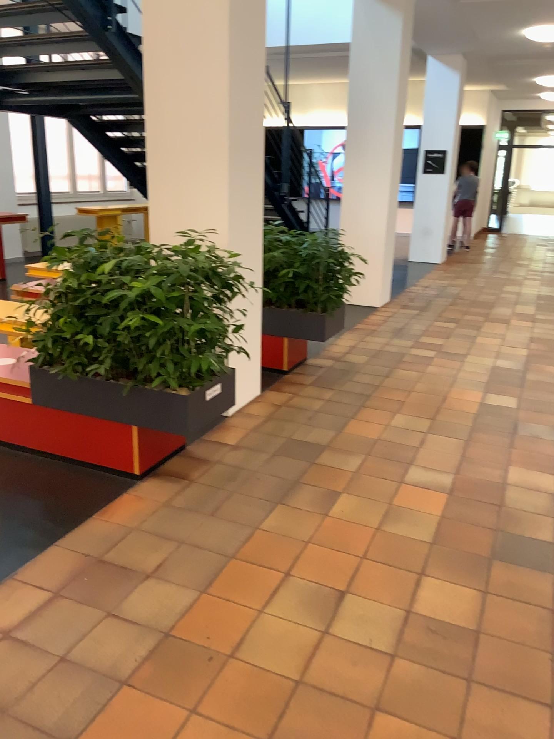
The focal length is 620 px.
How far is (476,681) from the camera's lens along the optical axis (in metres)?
2.01

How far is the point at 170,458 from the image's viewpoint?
11.3 ft

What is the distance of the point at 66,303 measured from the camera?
10.4 ft

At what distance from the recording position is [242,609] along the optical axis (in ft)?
7.56

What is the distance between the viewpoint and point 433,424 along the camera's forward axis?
405cm

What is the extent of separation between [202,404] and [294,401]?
132cm

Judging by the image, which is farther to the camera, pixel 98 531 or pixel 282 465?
pixel 282 465

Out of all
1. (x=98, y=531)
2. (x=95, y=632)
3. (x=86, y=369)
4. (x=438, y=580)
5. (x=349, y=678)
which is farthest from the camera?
(x=86, y=369)

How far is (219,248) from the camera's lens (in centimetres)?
361

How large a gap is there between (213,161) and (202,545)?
221 centimetres

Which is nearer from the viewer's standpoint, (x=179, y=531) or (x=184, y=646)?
(x=184, y=646)

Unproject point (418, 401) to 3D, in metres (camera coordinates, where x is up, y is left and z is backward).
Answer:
(-0.29, -1.03, -4.43)

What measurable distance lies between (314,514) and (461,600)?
0.81 m

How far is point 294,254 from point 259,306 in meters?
0.65

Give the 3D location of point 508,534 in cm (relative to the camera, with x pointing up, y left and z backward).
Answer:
(-80, -108, -286)

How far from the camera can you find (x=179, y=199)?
3.80 metres

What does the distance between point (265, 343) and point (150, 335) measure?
5.75 ft

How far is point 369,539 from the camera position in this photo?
109 inches

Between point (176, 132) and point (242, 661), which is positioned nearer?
point (242, 661)

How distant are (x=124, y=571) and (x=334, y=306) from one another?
2895 mm

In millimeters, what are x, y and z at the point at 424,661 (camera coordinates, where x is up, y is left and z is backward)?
(-1015, -503, -2084)

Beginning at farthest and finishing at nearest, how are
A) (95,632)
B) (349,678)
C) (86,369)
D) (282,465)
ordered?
(282,465) → (86,369) → (95,632) → (349,678)

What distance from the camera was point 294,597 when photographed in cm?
238
